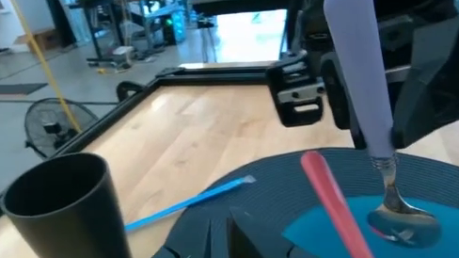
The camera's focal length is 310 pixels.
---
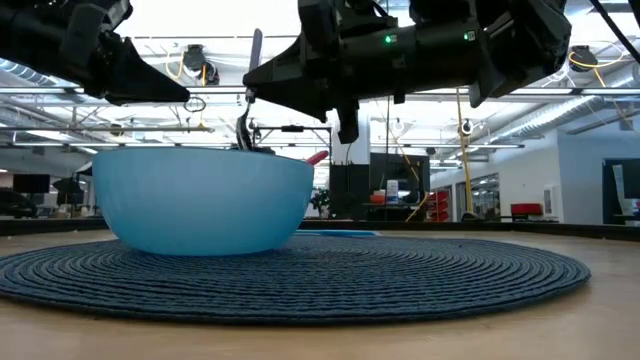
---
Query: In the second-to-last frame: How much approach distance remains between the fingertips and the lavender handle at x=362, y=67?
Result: 4.6 cm
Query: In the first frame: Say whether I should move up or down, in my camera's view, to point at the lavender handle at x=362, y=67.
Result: up
